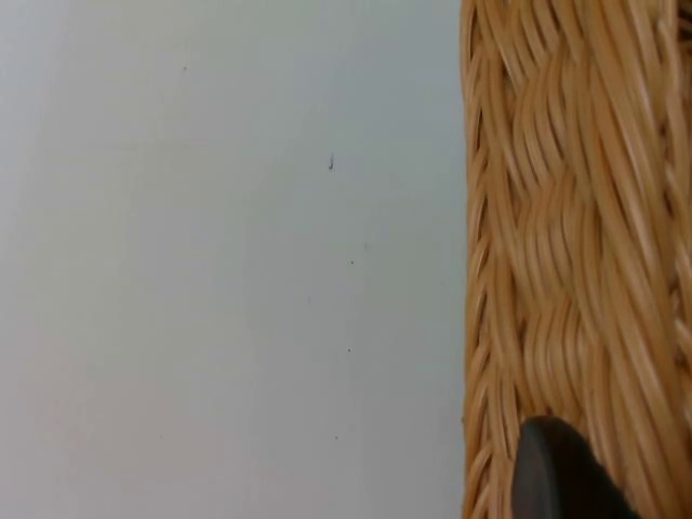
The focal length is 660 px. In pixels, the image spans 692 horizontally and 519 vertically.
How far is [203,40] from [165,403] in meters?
0.142

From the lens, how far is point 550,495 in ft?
0.309

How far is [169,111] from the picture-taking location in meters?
0.254

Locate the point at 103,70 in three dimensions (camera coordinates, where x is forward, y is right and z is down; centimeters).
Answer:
(24.4, -9.0, -7.3)

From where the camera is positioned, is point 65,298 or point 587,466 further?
point 65,298

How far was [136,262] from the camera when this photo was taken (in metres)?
0.240

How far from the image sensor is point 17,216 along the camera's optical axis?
0.222 m

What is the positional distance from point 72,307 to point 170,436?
5.6 cm

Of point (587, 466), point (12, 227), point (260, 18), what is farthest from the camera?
point (260, 18)

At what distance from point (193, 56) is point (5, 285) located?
0.111 metres

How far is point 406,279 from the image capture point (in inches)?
11.32

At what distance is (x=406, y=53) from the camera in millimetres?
318

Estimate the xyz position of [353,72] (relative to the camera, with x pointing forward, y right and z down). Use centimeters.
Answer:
(30.1, 0.1, -9.0)

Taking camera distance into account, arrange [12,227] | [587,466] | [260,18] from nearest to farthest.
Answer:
[587,466], [12,227], [260,18]

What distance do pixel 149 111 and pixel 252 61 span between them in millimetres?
51

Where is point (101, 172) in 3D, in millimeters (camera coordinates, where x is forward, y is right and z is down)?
(238, -89, -35)

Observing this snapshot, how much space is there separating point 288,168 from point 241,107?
30mm

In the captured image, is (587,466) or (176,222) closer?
(587,466)

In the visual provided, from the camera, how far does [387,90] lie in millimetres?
308

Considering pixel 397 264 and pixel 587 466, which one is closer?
pixel 587 466

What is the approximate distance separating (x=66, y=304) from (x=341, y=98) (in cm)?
14.5

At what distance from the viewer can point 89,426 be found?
22.4cm

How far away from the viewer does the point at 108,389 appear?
0.229 metres
